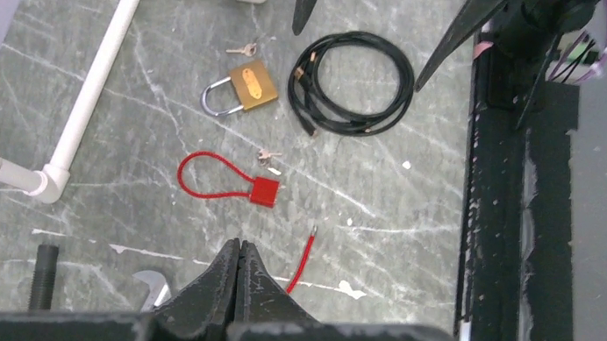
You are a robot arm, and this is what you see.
the brass padlock at pixel (249, 78) actual length ... 10 centimeters
Euclidean the black ribbed hose at pixel (46, 266)–the small key at pixel (249, 50) ... 40 centimeters
sensor-to-small key at pixel (249, 50) distance ... 55 centimeters
